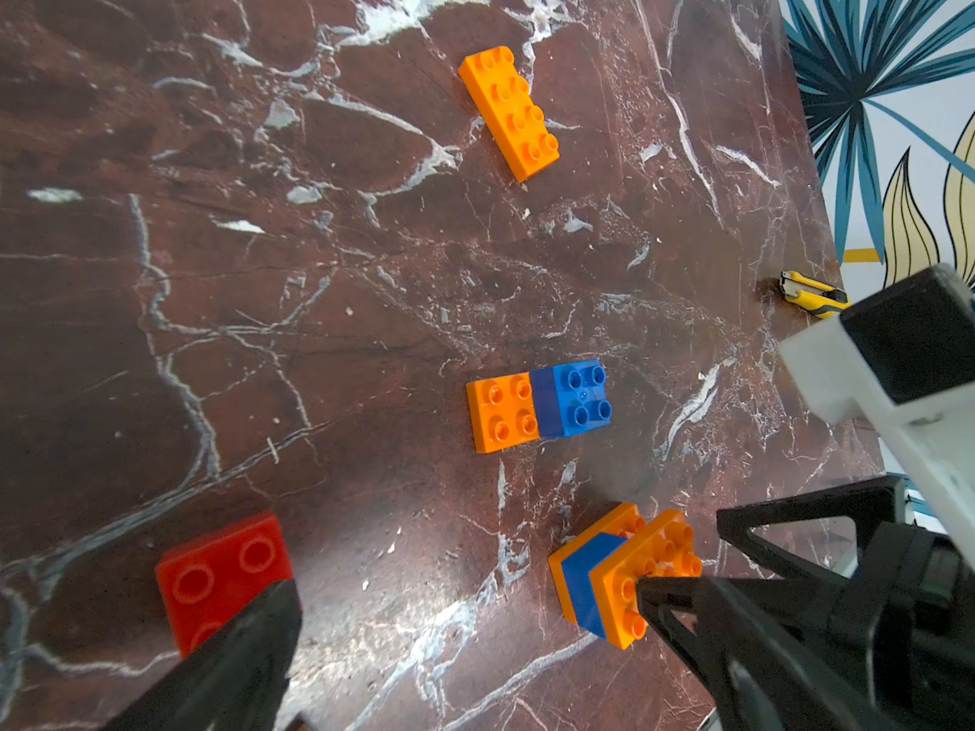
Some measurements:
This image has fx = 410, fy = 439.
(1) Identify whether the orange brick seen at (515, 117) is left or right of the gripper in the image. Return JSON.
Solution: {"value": "right"}
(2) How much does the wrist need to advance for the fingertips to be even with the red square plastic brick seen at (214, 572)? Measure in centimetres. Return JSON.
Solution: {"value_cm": 1.9}
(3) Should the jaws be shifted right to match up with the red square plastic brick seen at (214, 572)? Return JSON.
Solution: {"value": false}
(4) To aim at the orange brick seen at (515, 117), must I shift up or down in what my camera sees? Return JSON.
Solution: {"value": "up"}
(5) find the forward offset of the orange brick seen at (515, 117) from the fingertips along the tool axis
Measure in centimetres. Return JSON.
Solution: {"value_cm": 19.2}
